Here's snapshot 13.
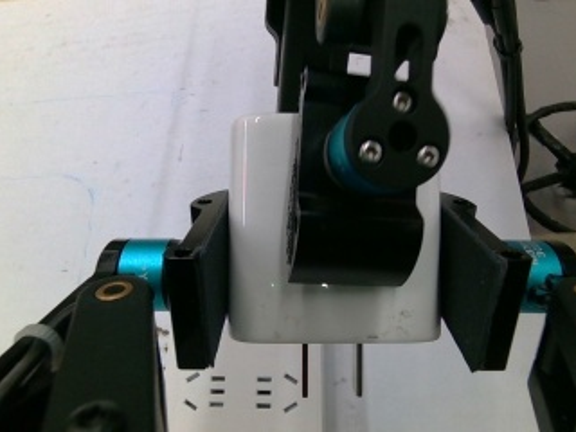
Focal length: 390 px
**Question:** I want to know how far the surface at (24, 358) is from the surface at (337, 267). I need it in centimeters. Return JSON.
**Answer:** {"answer_cm": 5.7}

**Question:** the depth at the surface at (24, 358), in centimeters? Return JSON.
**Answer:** {"answer_cm": 6.3}

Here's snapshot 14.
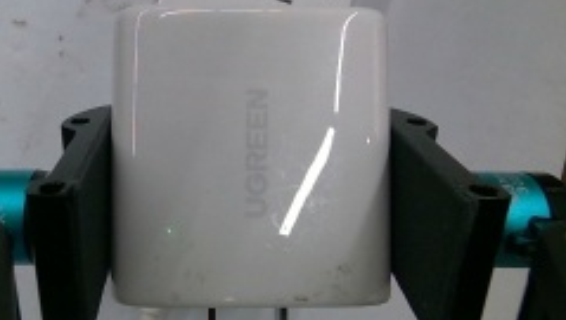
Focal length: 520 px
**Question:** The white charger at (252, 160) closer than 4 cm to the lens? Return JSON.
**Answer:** {"answer": false}

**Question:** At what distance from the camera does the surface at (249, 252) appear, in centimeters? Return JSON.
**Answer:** {"answer_cm": 8.2}

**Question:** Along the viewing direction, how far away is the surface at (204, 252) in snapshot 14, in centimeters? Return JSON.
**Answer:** {"answer_cm": 8.0}

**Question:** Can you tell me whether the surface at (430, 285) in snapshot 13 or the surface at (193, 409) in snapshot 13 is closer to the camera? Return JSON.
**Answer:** {"answer": "surface at (430, 285) in snapshot 13"}

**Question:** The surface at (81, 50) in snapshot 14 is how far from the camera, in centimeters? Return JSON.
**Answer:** {"answer_cm": 25.0}

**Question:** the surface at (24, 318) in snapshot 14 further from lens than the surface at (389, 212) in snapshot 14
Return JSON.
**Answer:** {"answer": true}

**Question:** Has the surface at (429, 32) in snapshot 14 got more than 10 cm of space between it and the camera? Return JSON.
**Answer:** {"answer": true}

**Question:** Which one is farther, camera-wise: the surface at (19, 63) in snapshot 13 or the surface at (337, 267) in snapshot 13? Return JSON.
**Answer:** {"answer": "surface at (19, 63) in snapshot 13"}

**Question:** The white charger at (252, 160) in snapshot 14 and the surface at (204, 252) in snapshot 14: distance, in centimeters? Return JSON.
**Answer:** {"answer_cm": 1.6}

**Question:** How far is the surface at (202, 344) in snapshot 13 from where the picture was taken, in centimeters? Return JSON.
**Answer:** {"answer_cm": 7.6}

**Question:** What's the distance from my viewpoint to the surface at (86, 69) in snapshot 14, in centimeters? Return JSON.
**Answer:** {"answer_cm": 25.0}

